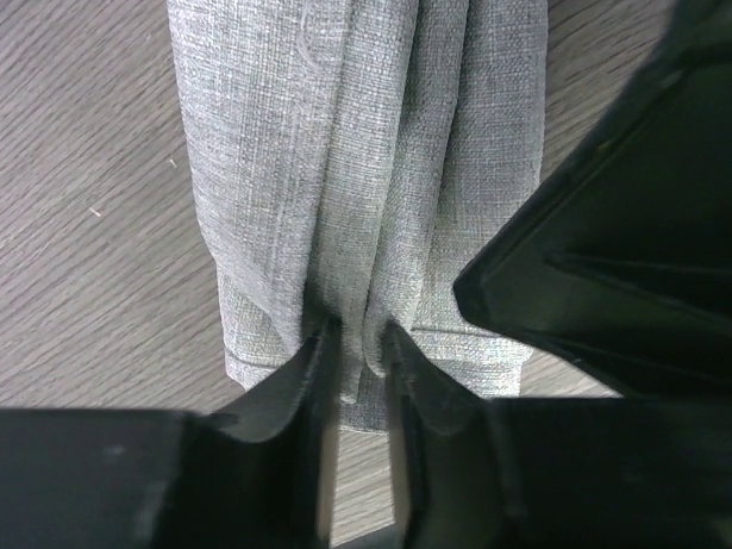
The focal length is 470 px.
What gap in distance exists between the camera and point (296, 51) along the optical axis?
109 millimetres

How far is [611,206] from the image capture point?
7.3cm

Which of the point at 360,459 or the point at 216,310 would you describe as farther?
the point at 360,459

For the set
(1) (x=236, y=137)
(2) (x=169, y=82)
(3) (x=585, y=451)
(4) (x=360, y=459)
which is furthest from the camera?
(4) (x=360, y=459)

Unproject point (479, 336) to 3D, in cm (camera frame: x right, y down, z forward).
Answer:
(3.5, 1.9, 14.4)

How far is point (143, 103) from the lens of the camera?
0.14 metres

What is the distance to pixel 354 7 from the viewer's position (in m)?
0.11

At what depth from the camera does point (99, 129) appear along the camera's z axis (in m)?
0.15

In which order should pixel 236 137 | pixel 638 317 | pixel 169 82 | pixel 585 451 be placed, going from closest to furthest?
pixel 585 451 → pixel 638 317 → pixel 236 137 → pixel 169 82

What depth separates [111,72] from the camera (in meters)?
0.14

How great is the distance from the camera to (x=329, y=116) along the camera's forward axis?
115mm

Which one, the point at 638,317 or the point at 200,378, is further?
the point at 200,378

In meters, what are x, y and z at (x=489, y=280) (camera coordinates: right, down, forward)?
(0.027, 0.001, 0.102)

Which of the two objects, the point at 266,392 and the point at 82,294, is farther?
the point at 82,294

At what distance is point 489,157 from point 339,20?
52 mm

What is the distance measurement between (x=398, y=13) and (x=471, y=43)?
22mm

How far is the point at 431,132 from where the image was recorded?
12.2 cm

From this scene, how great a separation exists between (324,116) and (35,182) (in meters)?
0.11

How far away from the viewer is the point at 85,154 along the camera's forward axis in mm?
152

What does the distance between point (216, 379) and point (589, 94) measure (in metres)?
0.16

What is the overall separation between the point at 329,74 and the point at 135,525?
0.339 feet

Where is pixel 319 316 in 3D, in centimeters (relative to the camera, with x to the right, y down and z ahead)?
(-1.4, 1.2, 14.0)

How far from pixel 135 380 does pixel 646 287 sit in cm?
18.3
